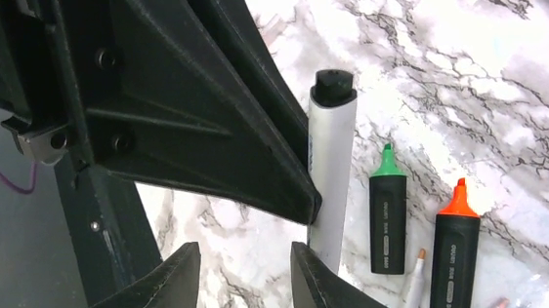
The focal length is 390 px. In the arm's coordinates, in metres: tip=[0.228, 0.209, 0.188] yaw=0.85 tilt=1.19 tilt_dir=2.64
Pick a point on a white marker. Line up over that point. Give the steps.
White marker: pixel (332, 96)
Spot straight below the gripper: (361, 275)
Gap right in the image ≈ 0.052 m, ignoring height (the point only appears left of the landing spot because of the viewpoint)
Gap up in the image ≈ 0.031 m
Image right, in the arm's axes = (cos(yaw), sin(yaw)) = (cos(0.85), sin(0.85)) = (0.660, 0.751)
Image up, in the arm's axes = (-sin(yaw), cos(yaw)) = (-0.751, 0.660)
Move = gap right × image right + gap up × image up = 0.052 × (0.660, 0.751) + 0.031 × (-0.751, 0.660) = (0.011, 0.060) m
Target = tip + move = (0.228, 0.209) + (0.011, 0.060) = (0.239, 0.269) m
Length of the move = √(0.011² + 0.060²) = 0.061 m
Lined up before the move (within 0.02 m)? 0.061 ≥ 0.02, so no
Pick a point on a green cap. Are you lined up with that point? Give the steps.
Green cap: pixel (389, 169)
Spot straight below the gripper: (361, 275)
Gap right in the image ≈ 0.032 m
Gap up in the image ≈ 0.076 m
Image right, in the arm's axes = (cos(yaw), sin(yaw)) = (cos(0.85), sin(0.85)) = (0.660, 0.751)
Image up, in the arm's axes = (-sin(yaw), cos(yaw)) = (-0.751, 0.660)
Move = gap right × image right + gap up × image up = 0.032 × (0.660, 0.751) + 0.076 × (-0.751, 0.660) = (-0.036, 0.074) m
Target = tip + move = (0.228, 0.209) + (-0.036, 0.074) = (0.192, 0.283) m
Length of the move = √((-0.036)² + 0.074²) = 0.082 m
Lined up (within 0.02 m)? 0.082 ≥ 0.02, so no
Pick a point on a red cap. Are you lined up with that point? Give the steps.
Red cap: pixel (458, 206)
Spot straight below the gripper: (361, 275)
Gap right in the image ≈ 0.074 m
Gap up in the image ≈ 0.041 m
Image right, in the arm's axes = (cos(yaw), sin(yaw)) = (cos(0.85), sin(0.85)) = (0.660, 0.751)
Image up, in the arm's axes = (-sin(yaw), cos(yaw)) = (-0.751, 0.660)
Move = gap right × image right + gap up × image up = 0.074 × (0.660, 0.751) + 0.041 × (-0.751, 0.660) = (0.018, 0.083) m
Target = tip + move = (0.228, 0.209) + (0.018, 0.083) = (0.246, 0.292) m
Length of the move = √(0.018² + 0.083²) = 0.085 m
Lined up (within 0.02 m)? 0.085 ≥ 0.02, so no
